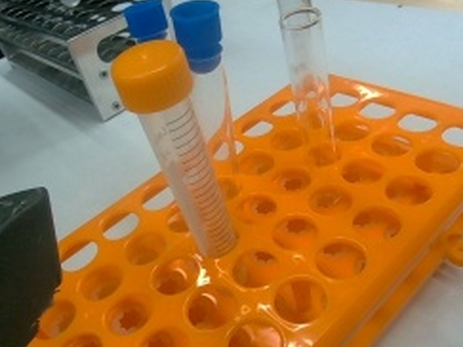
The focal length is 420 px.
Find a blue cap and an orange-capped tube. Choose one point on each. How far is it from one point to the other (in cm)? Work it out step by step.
Blue cap: at (195, 16), depth ≈ 13.0 cm
Orange-capped tube: at (153, 77), depth ≈ 10.7 cm
Gap across the image ≈ 2.8 cm
Depth gap = 13.0 − 10.7 = 2.3 cm
Distance = √(gap across the image² + depth gap²) = √(2.8² + 2.3²) = 3.6 cm
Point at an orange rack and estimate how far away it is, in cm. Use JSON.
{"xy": [189, 342], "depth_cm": 14.2}
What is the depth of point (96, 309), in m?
0.160
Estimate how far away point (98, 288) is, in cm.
17.5
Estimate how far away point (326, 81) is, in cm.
16.5
